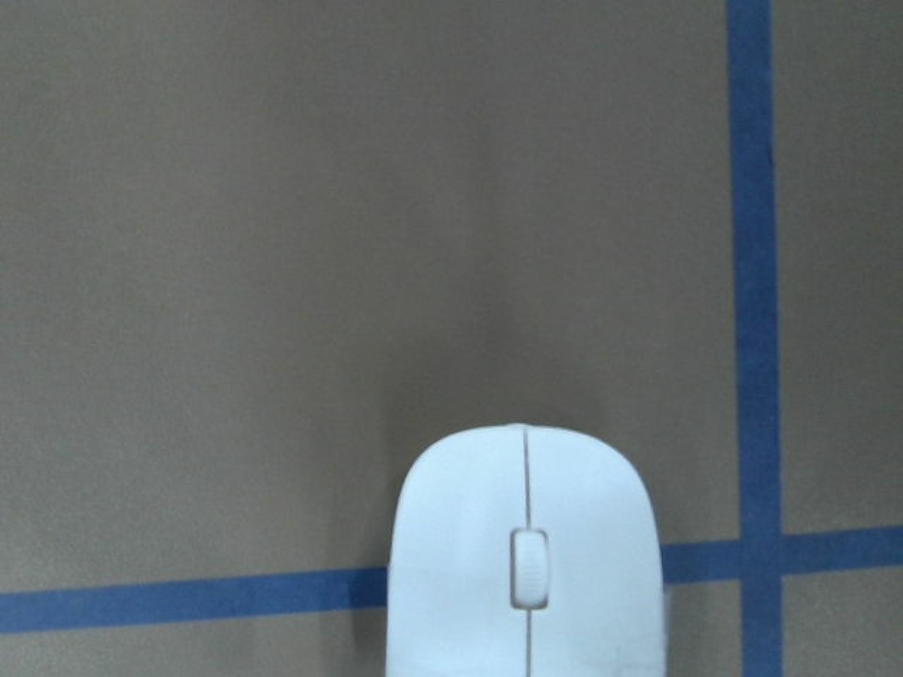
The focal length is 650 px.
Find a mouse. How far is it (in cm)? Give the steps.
Location: (525, 556)
Edges: (391, 550), (659, 550)
Span in the image = 659 - 391 = 268 px
Actual span ≈ 5.4 cm
Depth = focal length × actual span / span in the image = 650 × 5.4 / 268 = 13.1 cm
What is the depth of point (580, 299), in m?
0.156
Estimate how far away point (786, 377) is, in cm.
15.9
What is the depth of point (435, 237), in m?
0.154
